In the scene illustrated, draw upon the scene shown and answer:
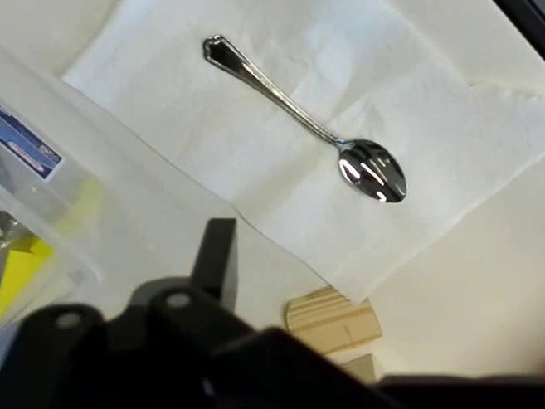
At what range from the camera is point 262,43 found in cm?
38.4

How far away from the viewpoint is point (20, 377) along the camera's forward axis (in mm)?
95

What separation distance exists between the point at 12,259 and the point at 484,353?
0.378m

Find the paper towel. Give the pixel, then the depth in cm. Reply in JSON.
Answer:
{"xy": [246, 136], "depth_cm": 41.8}

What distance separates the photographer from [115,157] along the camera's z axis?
431mm

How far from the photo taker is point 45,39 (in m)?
0.389

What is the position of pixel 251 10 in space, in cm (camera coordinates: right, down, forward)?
(-1.3, -12.1, 37.4)

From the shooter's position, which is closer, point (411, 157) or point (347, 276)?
point (411, 157)

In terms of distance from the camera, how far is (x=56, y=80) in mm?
402

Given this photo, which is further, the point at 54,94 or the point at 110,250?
the point at 110,250

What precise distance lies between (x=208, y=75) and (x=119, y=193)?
4.52 inches

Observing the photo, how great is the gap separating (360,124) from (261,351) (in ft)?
1.089

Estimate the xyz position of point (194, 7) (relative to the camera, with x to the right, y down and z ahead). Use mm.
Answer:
(-48, -122, 374)

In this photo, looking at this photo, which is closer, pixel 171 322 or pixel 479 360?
pixel 171 322

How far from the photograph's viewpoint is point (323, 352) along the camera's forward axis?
0.509 meters

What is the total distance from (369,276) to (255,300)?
9.3cm

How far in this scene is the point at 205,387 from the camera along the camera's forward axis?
0.331 ft

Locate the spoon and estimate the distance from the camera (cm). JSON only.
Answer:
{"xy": [305, 119], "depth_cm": 40.9}

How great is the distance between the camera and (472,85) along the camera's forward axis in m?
0.395
